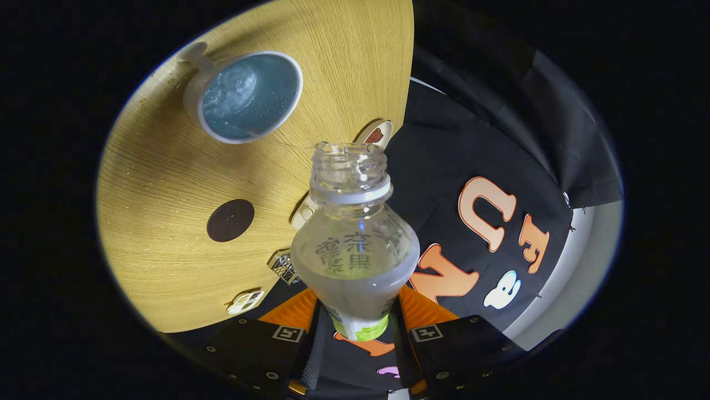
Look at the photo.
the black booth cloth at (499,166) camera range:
670 millimetres.
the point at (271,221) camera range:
405 millimetres.
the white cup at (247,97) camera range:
120 millimetres.
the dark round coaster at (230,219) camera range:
270 millimetres.
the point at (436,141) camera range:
719 millimetres.
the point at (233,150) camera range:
191 millimetres.
